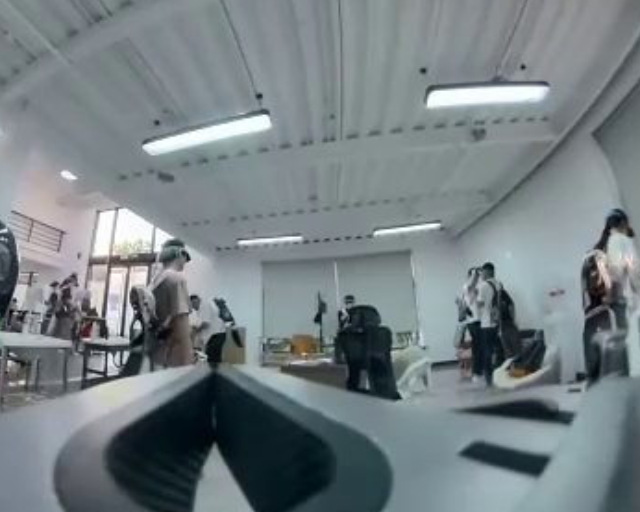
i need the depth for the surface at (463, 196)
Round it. about 476 cm
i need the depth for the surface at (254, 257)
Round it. about 502 cm
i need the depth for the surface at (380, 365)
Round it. about 233 cm
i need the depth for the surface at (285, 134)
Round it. about 269 cm
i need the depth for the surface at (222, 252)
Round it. about 499 cm
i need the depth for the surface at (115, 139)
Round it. about 214 cm
